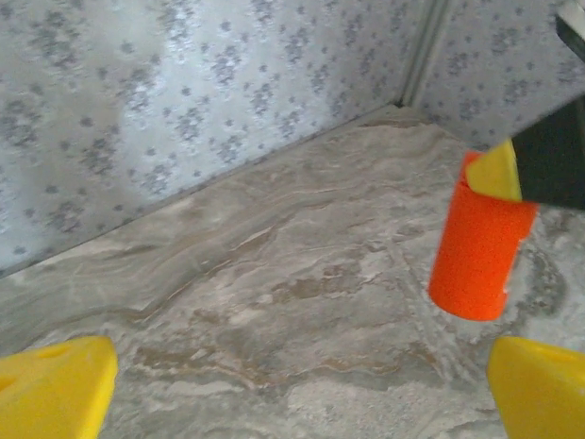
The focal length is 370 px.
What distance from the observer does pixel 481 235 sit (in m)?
0.23

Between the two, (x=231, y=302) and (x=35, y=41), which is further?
(x=231, y=302)

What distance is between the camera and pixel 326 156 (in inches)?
24.26

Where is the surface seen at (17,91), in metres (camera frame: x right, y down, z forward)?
(-0.245, -0.114, 0.328)

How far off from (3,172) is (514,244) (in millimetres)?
448

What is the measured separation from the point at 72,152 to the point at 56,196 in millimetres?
58

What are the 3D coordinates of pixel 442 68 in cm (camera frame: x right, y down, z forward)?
(29.1, -29.2, 70.7)

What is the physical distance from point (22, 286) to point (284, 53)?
43.1cm

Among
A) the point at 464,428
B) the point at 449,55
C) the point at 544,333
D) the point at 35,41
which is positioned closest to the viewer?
the point at 35,41

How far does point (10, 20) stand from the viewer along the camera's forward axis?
29.7 cm

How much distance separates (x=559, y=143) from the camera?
18.5 centimetres

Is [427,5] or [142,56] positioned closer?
[142,56]

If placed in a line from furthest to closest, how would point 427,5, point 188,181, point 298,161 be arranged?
point 427,5
point 298,161
point 188,181

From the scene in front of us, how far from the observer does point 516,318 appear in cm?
44.1

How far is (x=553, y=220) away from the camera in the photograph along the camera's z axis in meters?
0.56

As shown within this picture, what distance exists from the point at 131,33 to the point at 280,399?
386 mm

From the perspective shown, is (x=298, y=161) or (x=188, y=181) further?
(x=298, y=161)

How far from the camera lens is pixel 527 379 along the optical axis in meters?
0.08

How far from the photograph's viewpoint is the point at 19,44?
31.0cm

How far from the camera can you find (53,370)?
0.07m

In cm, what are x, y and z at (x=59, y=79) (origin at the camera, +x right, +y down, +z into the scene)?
(-21.8, -13.1, 34.5)

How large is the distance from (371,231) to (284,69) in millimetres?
260

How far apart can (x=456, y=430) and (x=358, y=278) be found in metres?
0.19
